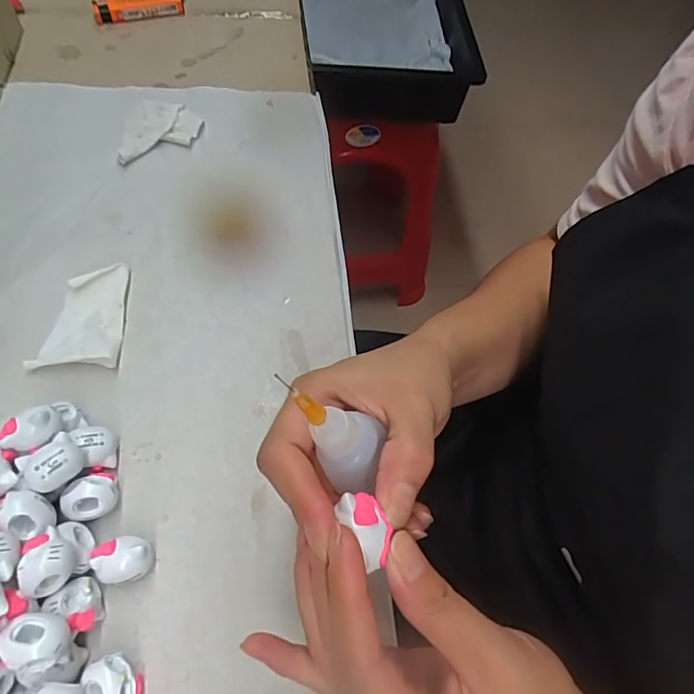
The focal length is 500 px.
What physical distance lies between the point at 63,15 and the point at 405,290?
81.5 centimetres

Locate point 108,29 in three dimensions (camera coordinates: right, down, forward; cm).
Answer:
(-22.0, -29.3, 46.6)

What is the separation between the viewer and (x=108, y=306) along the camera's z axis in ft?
1.032

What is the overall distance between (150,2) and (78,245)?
29.6cm

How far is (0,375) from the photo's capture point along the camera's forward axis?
294mm

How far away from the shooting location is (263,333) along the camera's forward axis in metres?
0.317

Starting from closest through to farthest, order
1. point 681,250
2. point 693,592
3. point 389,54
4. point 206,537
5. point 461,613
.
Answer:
point 461,613, point 693,592, point 681,250, point 206,537, point 389,54

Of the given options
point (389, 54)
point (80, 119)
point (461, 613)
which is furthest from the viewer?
point (389, 54)

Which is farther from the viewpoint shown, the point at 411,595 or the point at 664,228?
the point at 664,228

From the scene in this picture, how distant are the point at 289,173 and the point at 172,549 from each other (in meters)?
0.279

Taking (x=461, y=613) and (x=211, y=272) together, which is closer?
(x=461, y=613)

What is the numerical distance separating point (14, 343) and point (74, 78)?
11.55 inches

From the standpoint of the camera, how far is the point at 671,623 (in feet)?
0.631

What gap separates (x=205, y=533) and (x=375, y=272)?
87.8 cm

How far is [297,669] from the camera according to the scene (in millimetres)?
190

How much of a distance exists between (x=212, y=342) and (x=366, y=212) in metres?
0.990

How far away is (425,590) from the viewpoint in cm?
16.8

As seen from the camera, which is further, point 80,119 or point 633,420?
point 80,119

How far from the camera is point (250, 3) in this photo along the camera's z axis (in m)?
0.646

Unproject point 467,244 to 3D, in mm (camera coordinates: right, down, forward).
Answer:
(340, -289, 1428)

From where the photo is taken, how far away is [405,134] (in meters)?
0.855

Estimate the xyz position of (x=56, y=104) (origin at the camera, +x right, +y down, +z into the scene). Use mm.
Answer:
(-236, -198, 411)

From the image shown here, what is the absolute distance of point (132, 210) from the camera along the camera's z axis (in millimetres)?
357
